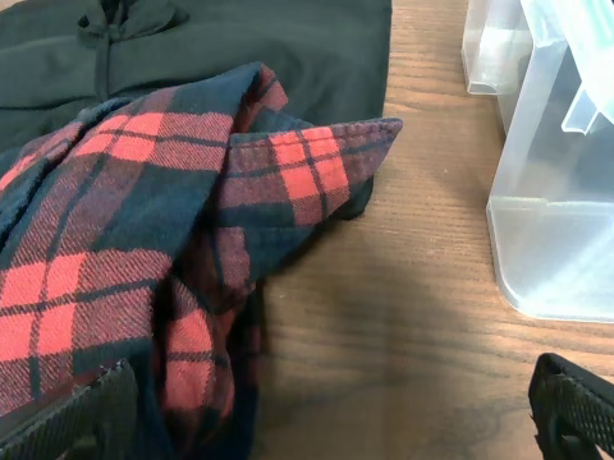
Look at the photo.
Nearer to the end effector: the plaid shirt located at (79, 256) or the hoodie located at (168, 51)?

Measured against the hoodie located at (168, 51) and the plaid shirt located at (79, 256), the gripper tips sit closer to the plaid shirt.

